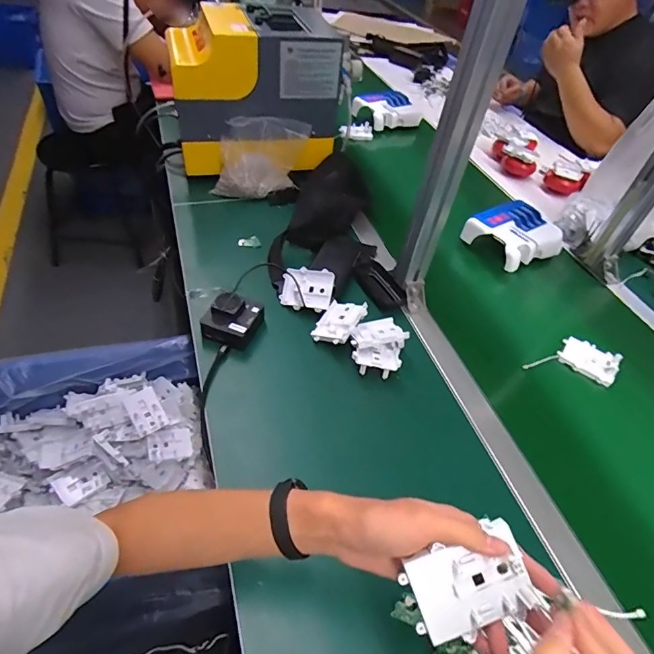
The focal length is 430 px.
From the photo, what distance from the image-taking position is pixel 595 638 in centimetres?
24.0

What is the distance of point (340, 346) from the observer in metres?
0.644

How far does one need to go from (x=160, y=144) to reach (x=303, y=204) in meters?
0.357

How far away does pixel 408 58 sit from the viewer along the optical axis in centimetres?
158.9

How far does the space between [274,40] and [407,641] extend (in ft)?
3.039

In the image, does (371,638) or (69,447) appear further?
(69,447)

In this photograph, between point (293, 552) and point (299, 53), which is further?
point (299, 53)

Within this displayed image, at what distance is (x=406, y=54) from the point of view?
1.604m

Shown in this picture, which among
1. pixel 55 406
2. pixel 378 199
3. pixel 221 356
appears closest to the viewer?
pixel 221 356

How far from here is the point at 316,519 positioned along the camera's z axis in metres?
0.333

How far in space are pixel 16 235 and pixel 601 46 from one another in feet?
6.805

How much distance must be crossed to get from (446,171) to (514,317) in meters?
0.445

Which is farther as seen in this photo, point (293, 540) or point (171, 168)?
point (171, 168)

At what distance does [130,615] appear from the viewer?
0.658 metres

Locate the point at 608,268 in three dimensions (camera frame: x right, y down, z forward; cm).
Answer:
(54.9, -11.3, 84.7)

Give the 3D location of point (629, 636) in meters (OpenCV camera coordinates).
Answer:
(0.314, 0.322, 0.451)

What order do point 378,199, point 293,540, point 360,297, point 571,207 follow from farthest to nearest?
1. point 378,199
2. point 571,207
3. point 360,297
4. point 293,540

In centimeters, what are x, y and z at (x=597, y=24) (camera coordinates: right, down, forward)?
(68.9, -76.9, 110.5)

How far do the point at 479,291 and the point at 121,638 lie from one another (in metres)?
0.853

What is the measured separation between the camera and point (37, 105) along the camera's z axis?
184.9 cm

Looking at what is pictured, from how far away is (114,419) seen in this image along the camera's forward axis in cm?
79.4

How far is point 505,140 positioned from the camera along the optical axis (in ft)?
3.676

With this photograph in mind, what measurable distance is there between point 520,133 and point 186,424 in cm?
110.7
